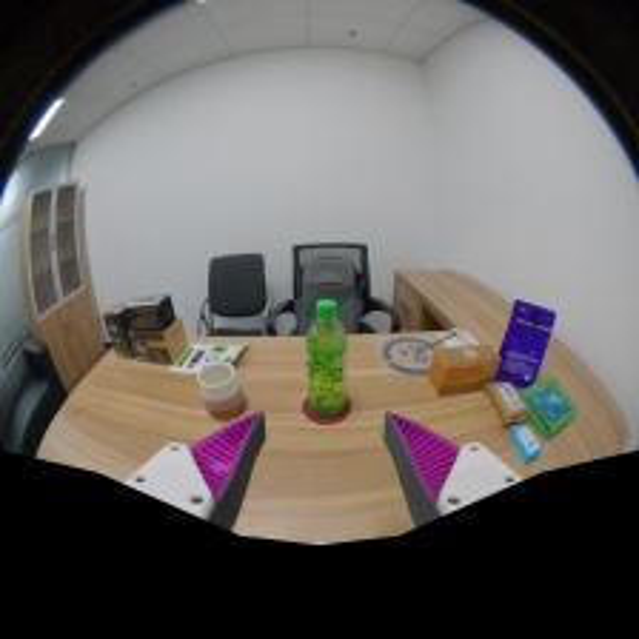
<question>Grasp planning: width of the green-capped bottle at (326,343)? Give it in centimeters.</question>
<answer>5.2 centimeters</answer>
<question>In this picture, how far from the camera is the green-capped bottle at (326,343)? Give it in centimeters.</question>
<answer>36.9 centimeters</answer>
